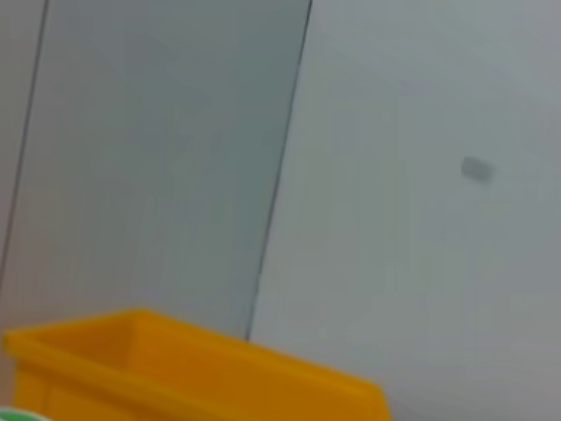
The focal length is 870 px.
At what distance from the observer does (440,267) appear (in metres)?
0.90

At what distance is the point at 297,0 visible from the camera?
2.904 ft

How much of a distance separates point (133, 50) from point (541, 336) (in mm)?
500

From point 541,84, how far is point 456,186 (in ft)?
0.42

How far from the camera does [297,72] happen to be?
925 millimetres

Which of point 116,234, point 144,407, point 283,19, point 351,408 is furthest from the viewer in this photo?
point 283,19

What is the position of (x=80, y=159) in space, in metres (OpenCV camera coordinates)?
(-0.142, -0.036, 0.608)

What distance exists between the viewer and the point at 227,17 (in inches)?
29.84

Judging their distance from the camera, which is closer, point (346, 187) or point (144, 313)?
point (144, 313)

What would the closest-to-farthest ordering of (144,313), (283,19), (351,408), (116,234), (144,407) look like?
1. (144,407)
2. (351,408)
3. (144,313)
4. (116,234)
5. (283,19)

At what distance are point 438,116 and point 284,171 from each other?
17.0 centimetres

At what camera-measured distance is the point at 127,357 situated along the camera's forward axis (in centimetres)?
59.9

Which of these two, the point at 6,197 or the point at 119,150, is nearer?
the point at 6,197

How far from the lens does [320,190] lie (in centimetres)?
92.9

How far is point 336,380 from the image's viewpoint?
0.55 meters

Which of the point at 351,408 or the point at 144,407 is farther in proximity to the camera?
the point at 351,408

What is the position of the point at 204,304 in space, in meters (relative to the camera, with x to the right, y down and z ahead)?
(-0.073, 0.091, 0.836)

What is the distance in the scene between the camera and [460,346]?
35.45 inches

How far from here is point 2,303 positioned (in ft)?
1.85

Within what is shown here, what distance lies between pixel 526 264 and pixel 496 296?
43 mm

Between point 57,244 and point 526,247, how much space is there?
0.49m

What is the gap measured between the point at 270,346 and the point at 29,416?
2.408 ft

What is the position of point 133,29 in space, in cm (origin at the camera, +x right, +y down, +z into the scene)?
(-10.8, -13.4, 63.3)
